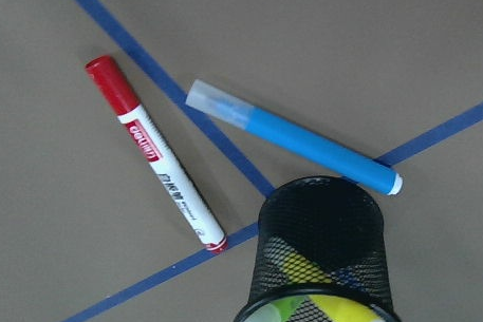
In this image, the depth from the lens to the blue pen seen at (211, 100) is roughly 27 cm.
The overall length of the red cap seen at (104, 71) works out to 3 cm.
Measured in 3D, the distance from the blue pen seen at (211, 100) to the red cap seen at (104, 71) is 6 cm.
